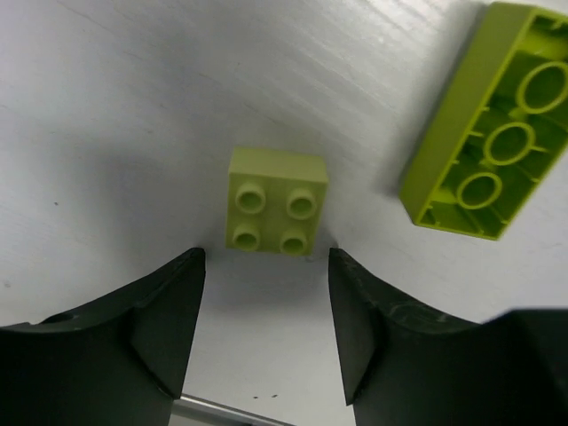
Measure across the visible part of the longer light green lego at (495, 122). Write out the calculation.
Actual size: about 3.8 cm
Endpoints: (443, 95), (560, 155)
Apparent size = sqrt((560 - 443)^2 + (155 - 95)^2) = 131 px
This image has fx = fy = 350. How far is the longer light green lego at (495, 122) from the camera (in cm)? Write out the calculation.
Distance from the camera = focal length * actual size / apparent size = 350 * 3.8 / 131 = 10.2 cm
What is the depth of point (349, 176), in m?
0.128
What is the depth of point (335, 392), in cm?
21.4
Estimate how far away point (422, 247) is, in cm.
14.8
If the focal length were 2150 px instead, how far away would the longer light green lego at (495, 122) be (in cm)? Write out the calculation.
Distance from the camera = focal length * actual size / apparent size = 2150 * 3.8 / 131 = 62.4 cm
